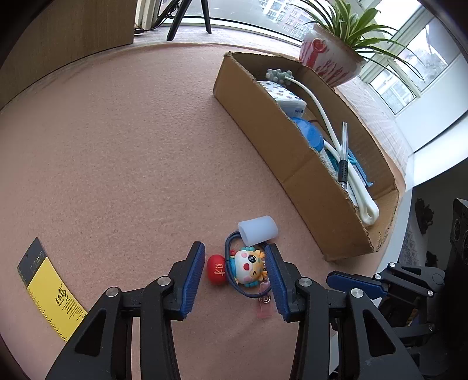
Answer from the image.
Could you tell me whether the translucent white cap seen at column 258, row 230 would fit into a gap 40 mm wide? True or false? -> True
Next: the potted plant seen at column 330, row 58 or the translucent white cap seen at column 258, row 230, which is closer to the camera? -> It looks like the translucent white cap is nearer.
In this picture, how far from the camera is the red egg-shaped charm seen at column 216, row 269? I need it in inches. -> Approximately 4.8 in.
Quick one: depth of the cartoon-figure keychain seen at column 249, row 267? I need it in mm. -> Its depth is about 124 mm.
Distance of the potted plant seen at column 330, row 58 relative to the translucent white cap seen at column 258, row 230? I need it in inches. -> About 15.4 in, straight-line.
